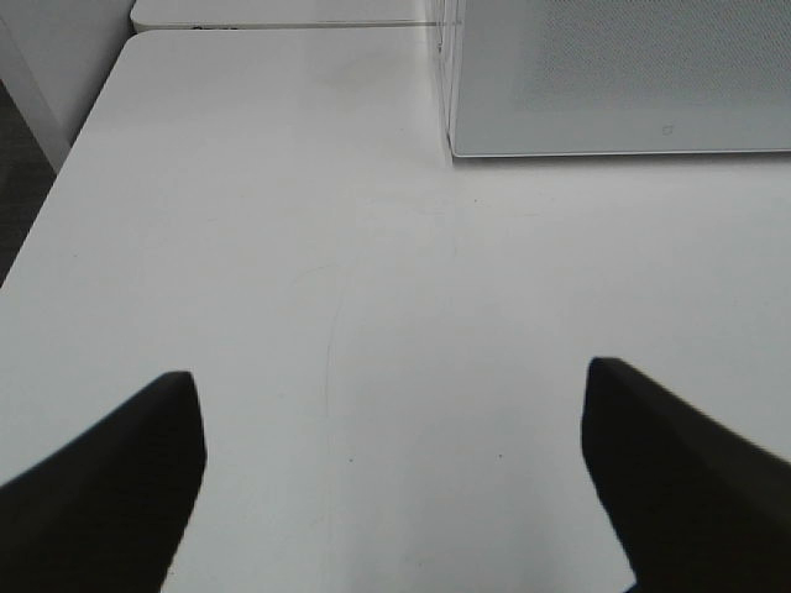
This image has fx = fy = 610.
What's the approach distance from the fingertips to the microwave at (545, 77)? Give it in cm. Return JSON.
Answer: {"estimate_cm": 38.6}
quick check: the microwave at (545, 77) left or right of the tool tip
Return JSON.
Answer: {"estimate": "right"}
